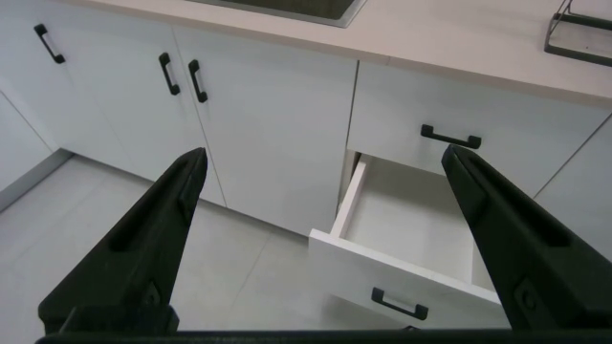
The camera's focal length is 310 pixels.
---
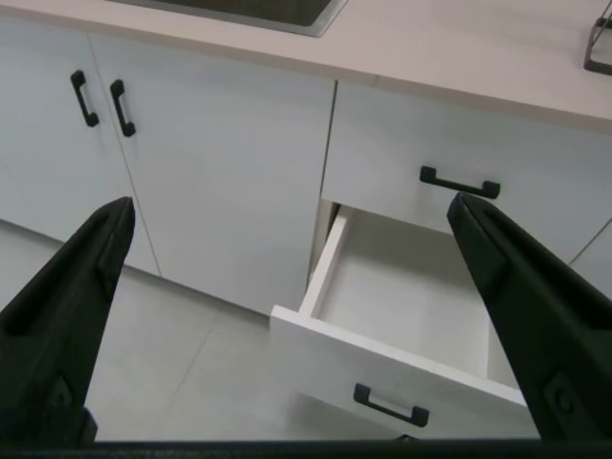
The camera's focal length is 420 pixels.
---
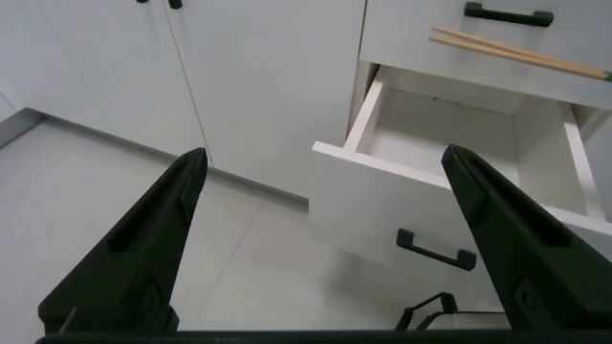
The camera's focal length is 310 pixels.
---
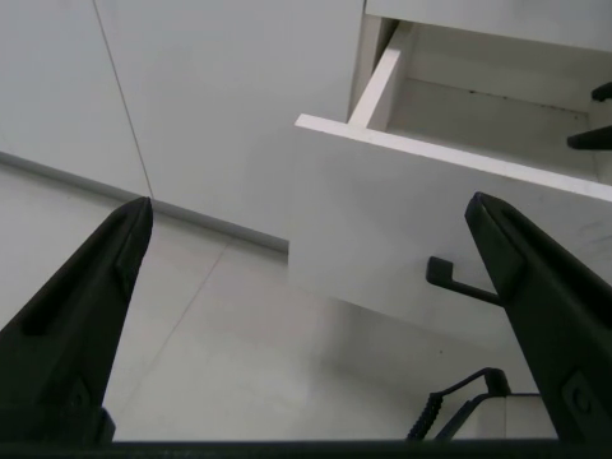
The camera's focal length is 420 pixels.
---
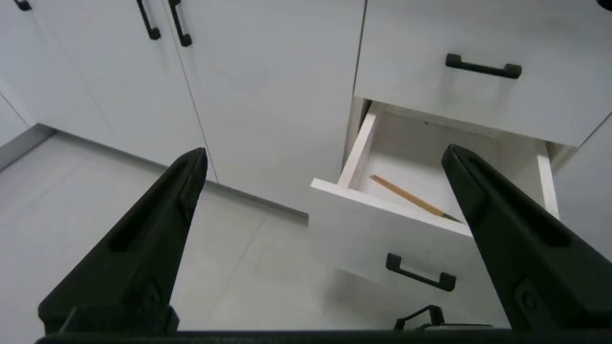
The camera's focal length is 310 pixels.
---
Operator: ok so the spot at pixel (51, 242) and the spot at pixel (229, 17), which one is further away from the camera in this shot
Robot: the spot at pixel (51, 242)
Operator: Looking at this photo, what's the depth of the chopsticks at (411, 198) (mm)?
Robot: About 637mm from the camera.
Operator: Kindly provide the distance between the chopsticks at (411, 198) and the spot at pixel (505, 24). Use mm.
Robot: It's about 336mm.
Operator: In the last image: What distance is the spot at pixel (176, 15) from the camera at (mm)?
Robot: It's about 569mm away.
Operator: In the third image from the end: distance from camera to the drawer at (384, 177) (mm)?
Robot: About 373mm.
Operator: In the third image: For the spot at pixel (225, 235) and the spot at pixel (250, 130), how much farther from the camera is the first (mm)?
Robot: Estimated 138mm.
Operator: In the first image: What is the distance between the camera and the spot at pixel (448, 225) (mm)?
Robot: It's about 762mm away.
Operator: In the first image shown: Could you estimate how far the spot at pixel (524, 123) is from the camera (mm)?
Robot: Close to 506mm.
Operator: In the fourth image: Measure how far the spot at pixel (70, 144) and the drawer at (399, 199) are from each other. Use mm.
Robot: Estimated: 732mm.
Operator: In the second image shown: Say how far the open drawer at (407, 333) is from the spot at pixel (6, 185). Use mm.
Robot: ~996mm
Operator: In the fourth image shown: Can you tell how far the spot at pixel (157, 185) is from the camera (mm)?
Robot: It's about 801mm away.
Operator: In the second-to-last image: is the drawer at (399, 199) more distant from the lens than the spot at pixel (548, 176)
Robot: Yep
